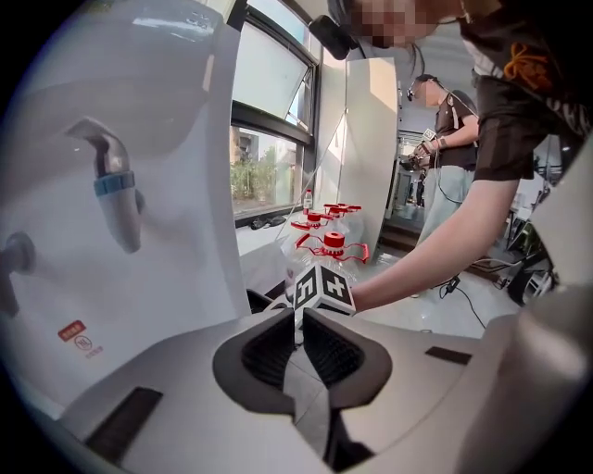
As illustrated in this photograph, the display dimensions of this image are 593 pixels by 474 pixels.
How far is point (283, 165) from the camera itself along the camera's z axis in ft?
3.659

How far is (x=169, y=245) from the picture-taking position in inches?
3.84

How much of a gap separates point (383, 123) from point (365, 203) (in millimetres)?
661

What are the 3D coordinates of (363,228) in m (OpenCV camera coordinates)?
(0.544, -0.092, 1.116)

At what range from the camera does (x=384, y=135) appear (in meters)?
0.828

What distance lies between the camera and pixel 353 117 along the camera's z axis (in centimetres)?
89.8

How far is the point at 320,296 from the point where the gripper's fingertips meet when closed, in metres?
0.054

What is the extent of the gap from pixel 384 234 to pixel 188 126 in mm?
2097

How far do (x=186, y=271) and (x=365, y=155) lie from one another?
1.279m

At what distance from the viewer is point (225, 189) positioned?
12.6 centimetres

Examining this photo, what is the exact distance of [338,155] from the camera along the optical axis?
1084mm

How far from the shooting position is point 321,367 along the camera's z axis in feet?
0.240

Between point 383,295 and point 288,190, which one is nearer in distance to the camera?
point 383,295

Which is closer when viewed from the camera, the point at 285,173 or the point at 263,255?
the point at 263,255

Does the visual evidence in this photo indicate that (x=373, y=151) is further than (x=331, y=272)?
Yes

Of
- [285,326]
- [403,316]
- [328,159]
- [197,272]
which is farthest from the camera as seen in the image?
[328,159]

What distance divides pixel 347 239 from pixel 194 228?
866 mm

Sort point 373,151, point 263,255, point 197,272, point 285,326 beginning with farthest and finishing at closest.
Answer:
point 373,151 → point 263,255 → point 197,272 → point 285,326

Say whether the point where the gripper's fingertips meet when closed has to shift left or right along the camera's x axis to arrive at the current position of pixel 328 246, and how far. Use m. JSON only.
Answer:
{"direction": "right", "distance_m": 0.082}

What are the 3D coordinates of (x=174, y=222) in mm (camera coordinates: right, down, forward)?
(-106, -14, 97)

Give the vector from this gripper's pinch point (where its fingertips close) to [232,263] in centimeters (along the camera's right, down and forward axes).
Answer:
(-8.8, -2.4, 4.8)

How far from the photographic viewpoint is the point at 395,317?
73.8 cm

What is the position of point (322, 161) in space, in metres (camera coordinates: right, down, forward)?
(0.220, -0.715, 1.184)

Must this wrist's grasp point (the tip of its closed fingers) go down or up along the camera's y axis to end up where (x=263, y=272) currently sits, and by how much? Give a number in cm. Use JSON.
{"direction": "down", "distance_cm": 11.6}

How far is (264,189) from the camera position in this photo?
104.1 centimetres

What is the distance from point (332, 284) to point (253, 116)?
96.1cm

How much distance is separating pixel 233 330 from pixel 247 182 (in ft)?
3.243
